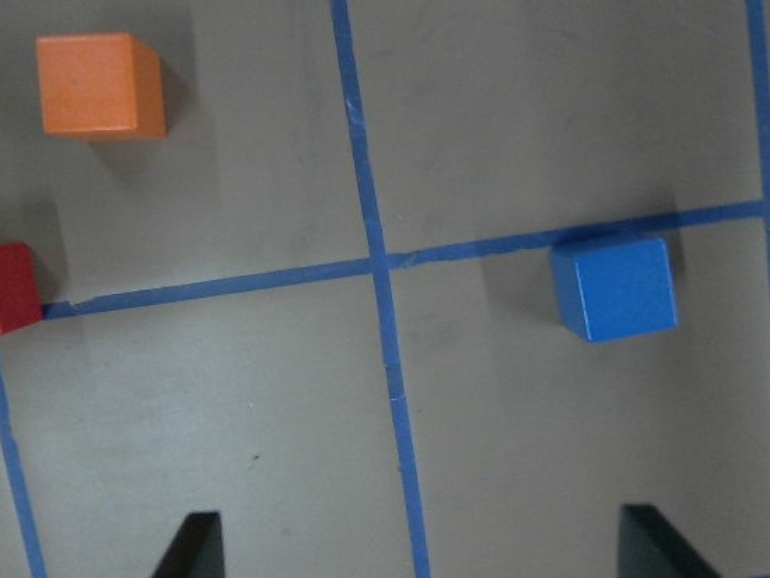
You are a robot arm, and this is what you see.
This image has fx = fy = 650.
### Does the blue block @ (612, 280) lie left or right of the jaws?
right

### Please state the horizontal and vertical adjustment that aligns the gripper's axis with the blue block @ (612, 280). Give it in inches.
right by 4.6 inches / up by 1.6 inches

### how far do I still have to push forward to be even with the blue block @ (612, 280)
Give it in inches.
7.6 inches

